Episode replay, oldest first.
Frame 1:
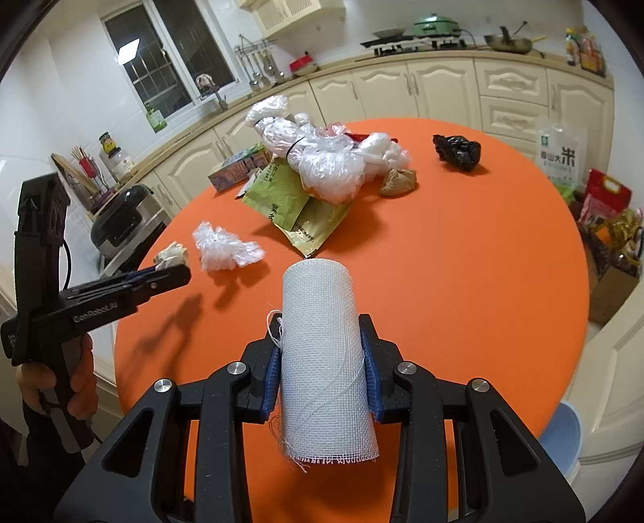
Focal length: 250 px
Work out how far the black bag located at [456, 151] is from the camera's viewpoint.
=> 21.1 cm
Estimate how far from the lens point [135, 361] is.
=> 19.3 cm
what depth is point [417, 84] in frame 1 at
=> 113.9 cm
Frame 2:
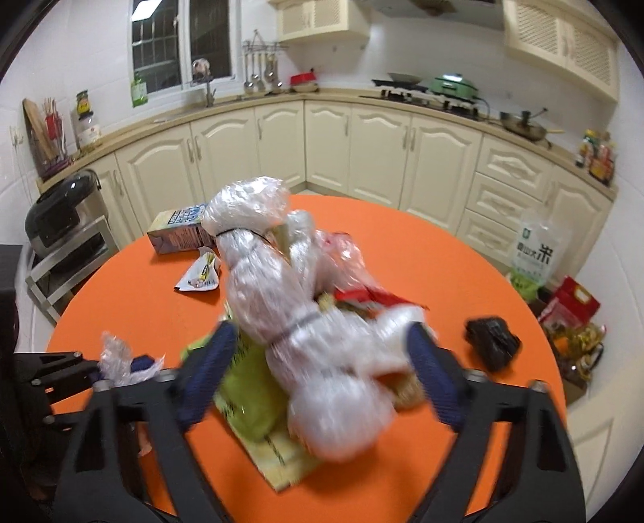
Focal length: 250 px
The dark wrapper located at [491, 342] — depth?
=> 16.0 cm
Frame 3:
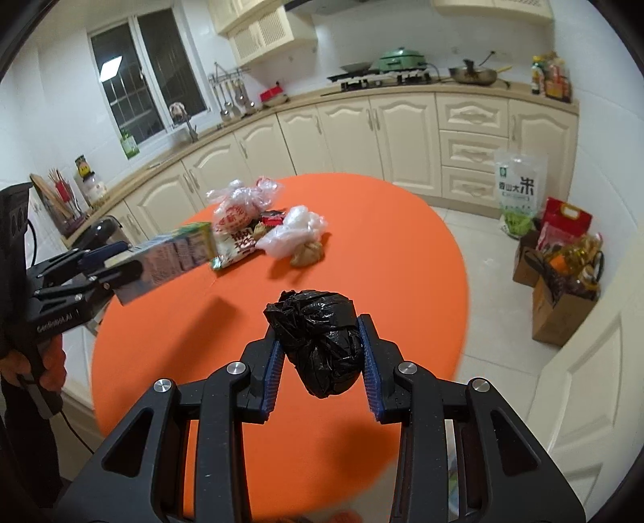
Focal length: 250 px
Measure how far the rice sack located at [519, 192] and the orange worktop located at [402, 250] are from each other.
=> 123.9 cm
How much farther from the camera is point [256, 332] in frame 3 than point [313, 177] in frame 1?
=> 3.1 cm
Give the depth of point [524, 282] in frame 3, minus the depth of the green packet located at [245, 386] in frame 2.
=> 76.9 cm
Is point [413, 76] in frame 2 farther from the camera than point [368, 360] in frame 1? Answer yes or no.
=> yes
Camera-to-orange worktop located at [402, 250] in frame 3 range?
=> 25.9 cm
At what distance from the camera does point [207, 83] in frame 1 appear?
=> 147.5 cm
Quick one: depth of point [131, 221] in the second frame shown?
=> 105.6 cm
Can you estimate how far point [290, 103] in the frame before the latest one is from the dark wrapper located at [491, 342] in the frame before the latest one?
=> 183.8 cm
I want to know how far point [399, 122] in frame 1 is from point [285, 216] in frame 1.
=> 29.4 cm
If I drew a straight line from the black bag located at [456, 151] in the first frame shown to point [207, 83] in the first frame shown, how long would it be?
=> 208.5 cm
